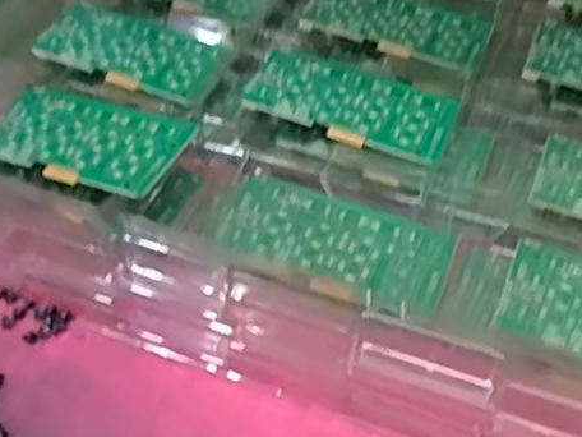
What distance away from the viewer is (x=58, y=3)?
0.44 metres

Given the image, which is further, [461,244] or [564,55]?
[564,55]

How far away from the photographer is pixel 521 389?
302mm

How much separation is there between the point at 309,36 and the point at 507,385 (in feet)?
0.69

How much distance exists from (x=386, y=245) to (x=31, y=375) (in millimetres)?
153

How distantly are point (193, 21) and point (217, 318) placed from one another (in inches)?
6.99

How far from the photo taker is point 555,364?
301 millimetres

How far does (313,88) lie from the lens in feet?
1.25

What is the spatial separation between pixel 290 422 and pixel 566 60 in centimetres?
21.8

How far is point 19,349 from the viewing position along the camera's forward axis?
0.34m

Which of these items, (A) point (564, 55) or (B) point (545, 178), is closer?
(B) point (545, 178)

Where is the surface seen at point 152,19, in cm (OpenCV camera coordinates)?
(-7.4, -10.6, 42.9)

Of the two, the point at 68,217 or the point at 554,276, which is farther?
the point at 68,217

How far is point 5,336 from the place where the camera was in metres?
0.34

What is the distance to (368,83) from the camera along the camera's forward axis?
38.9cm

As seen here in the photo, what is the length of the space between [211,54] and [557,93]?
17.2 centimetres

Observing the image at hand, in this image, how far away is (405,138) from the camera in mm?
366

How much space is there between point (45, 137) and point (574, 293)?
23.1 centimetres

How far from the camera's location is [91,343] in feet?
1.10

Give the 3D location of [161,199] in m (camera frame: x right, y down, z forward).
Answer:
(-0.057, -0.008, 0.359)

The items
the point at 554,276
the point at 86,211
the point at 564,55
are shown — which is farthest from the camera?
the point at 564,55

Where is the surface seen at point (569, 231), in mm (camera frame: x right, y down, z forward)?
(121, 6, 355)

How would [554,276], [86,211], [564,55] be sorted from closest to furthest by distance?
[554,276]
[86,211]
[564,55]
